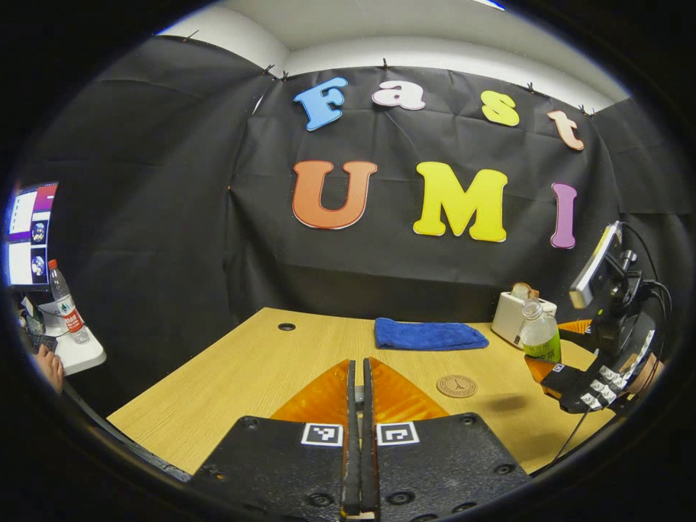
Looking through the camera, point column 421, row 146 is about 70cm away.
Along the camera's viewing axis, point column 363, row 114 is 77cm out.
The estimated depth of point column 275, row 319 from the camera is 68cm.
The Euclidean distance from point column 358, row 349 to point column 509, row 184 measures 78cm.
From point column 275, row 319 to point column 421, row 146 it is 83cm.
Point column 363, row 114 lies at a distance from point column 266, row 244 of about 70cm.
